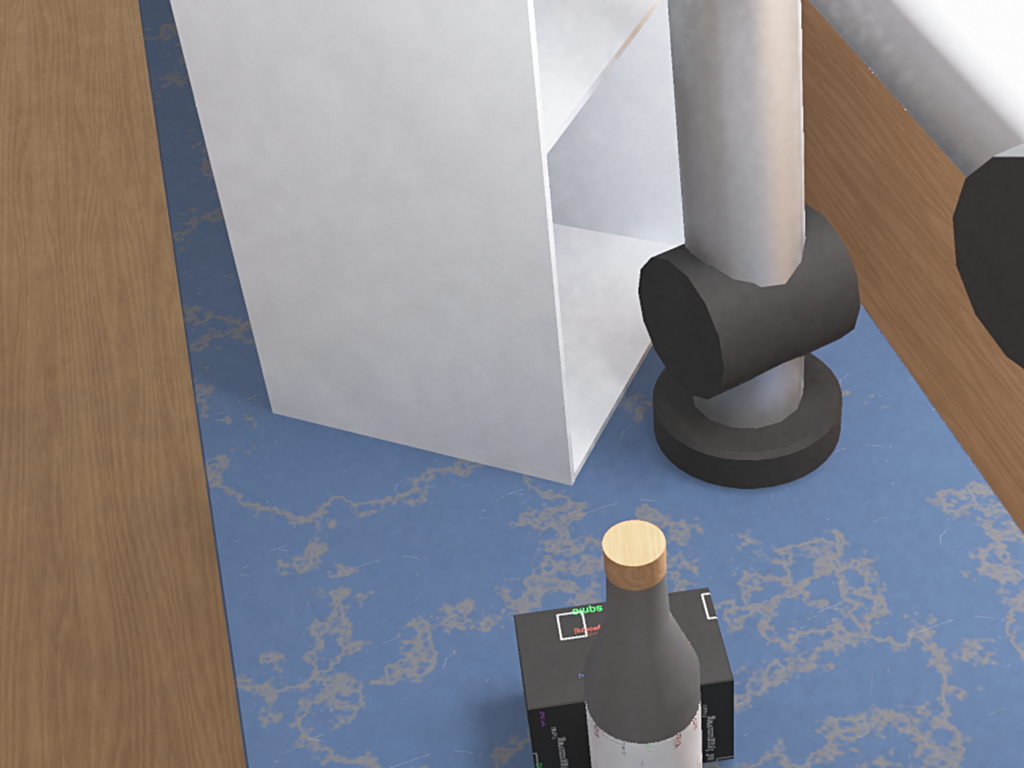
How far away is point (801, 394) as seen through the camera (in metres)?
1.119

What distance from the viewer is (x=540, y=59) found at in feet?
3.389

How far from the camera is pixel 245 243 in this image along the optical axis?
1107mm

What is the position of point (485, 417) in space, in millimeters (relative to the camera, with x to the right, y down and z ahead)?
(-19, 24, 1117)

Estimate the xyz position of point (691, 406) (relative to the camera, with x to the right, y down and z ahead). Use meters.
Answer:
(0.127, 0.016, 1.125)

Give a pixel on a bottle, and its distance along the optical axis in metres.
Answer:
(641,663), 0.786 metres

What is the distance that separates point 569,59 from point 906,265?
761 millimetres

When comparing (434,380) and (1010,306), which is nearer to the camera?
(1010,306)

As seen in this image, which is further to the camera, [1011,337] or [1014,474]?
[1014,474]

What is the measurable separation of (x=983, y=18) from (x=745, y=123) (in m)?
0.272

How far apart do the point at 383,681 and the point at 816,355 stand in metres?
0.428

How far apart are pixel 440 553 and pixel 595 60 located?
345mm

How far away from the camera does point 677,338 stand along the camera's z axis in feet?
3.506

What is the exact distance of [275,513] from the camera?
3.708 feet

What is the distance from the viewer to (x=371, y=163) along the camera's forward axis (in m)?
1.010

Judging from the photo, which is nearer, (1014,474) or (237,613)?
(237,613)

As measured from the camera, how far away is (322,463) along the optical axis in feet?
3.826

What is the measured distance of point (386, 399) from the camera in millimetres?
1149
